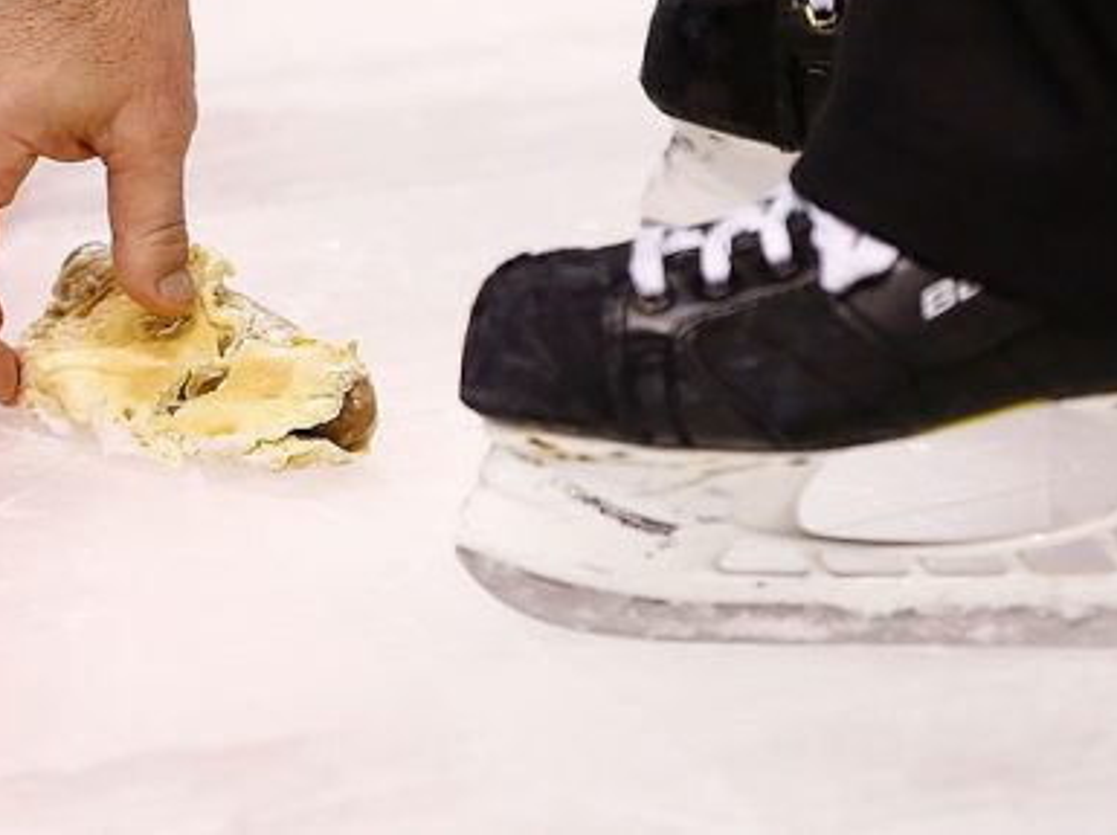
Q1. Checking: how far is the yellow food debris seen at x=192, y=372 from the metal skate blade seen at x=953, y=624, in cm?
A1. 30 cm.

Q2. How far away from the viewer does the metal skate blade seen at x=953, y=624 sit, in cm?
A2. 150 cm.

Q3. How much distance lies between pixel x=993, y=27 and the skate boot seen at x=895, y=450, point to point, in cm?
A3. 16 cm.

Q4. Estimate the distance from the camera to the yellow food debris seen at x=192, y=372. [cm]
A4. 166 cm.

